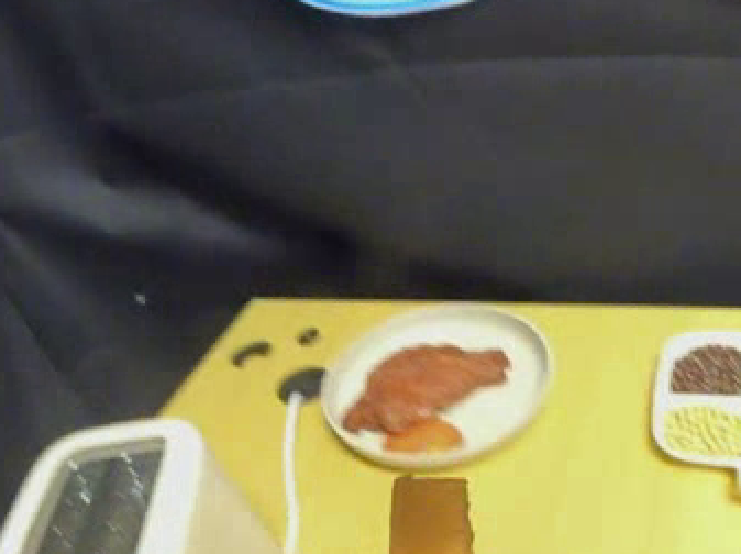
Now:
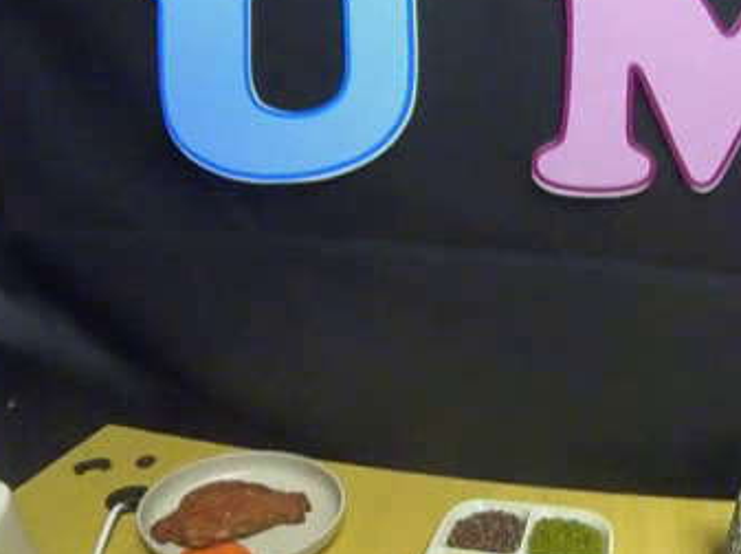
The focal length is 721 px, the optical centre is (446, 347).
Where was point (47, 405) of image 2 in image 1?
[180, 290]
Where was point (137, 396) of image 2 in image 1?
[282, 262]
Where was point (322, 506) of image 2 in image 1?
[523, 361]
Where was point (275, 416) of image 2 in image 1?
[446, 260]
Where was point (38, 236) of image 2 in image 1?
[136, 119]
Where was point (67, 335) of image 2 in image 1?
[191, 217]
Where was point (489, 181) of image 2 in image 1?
out of view
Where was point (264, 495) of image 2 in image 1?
[458, 358]
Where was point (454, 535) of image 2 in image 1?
[676, 378]
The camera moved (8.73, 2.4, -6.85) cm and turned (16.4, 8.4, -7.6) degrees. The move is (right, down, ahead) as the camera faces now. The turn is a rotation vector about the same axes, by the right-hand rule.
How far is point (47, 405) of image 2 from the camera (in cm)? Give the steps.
Match in image 1: (180, 290)
Lens distortion: too large to triangulate
Depth ~ 94.9 cm
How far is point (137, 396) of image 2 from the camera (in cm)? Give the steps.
Match in image 1: (282, 262)
Lens distortion: too large to triangulate
Depth ~ 89.7 cm
